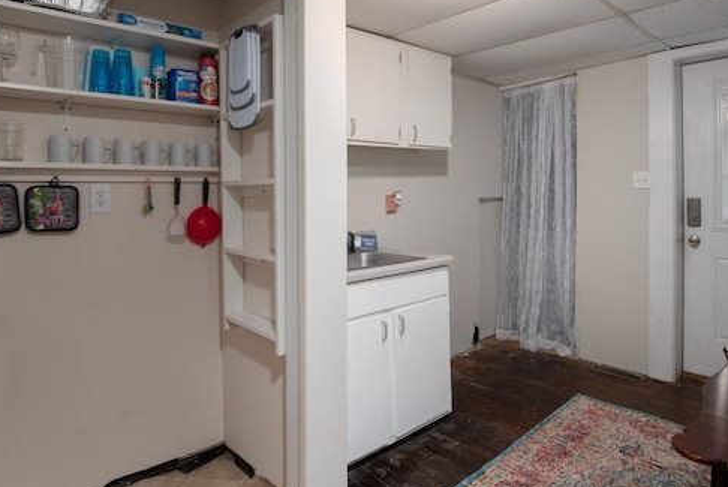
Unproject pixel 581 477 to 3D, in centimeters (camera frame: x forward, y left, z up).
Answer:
(213, -97, -104)

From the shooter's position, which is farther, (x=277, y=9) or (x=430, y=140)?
(x=430, y=140)

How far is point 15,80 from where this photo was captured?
174cm

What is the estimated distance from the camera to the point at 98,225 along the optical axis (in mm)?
1978

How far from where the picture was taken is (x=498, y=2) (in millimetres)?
2187

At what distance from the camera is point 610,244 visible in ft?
11.3

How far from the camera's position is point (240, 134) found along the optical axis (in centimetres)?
216

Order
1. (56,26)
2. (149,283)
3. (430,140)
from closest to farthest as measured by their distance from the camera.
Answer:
1. (56,26)
2. (149,283)
3. (430,140)

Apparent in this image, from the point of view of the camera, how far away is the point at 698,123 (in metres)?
3.08

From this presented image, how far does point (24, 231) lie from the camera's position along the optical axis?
181cm

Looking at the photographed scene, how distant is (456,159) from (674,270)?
5.49 ft

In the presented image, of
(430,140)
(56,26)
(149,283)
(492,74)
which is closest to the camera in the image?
(56,26)

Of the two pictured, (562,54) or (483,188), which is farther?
(483,188)

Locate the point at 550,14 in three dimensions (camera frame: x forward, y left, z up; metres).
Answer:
(2.35, -0.98, 1.20)

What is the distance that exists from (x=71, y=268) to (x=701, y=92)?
3834mm

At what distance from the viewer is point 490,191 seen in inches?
156

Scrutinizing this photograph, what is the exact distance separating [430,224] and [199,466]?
2110mm

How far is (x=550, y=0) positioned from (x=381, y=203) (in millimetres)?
1499

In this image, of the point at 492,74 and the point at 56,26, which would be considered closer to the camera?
the point at 56,26

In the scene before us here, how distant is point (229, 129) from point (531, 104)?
2.71 metres

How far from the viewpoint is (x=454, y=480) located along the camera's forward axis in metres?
2.15

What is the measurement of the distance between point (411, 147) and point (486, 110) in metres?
1.35

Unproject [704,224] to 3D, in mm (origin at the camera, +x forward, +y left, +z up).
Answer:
(3135, -2313, 138)
